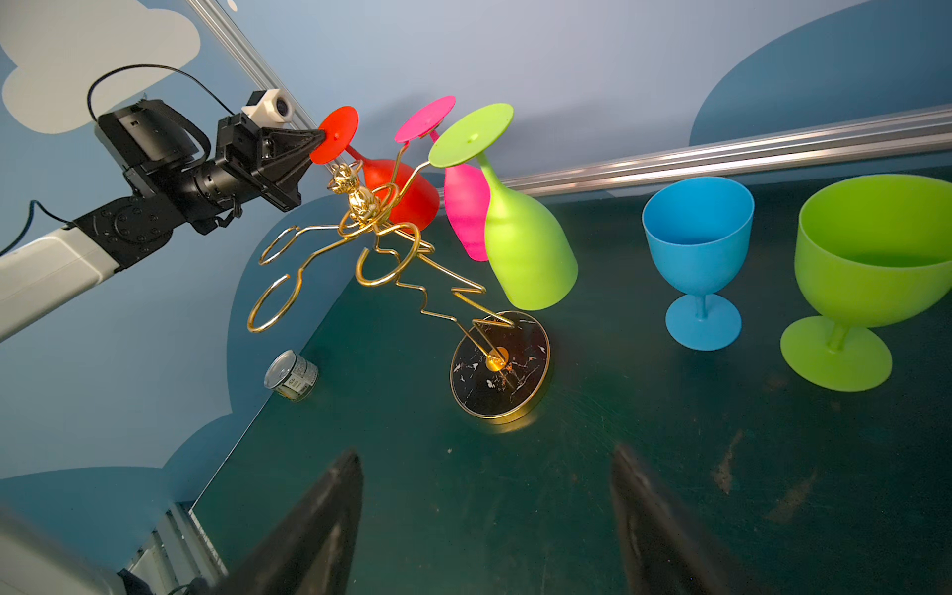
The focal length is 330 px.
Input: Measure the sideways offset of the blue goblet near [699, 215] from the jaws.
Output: For the blue goblet near [699, 215]: 22.5 cm right.
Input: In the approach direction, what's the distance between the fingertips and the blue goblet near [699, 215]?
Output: The blue goblet near [699, 215] is 26.0 cm ahead.
